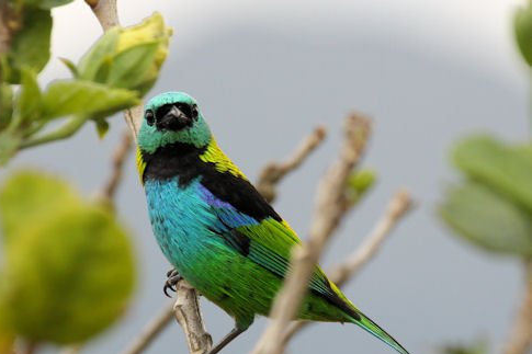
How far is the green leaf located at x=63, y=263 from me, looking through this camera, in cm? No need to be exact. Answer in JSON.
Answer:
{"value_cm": 43}
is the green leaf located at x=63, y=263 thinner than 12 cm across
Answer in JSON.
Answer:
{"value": true}
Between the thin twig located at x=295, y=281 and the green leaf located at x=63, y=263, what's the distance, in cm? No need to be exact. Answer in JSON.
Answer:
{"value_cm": 8}
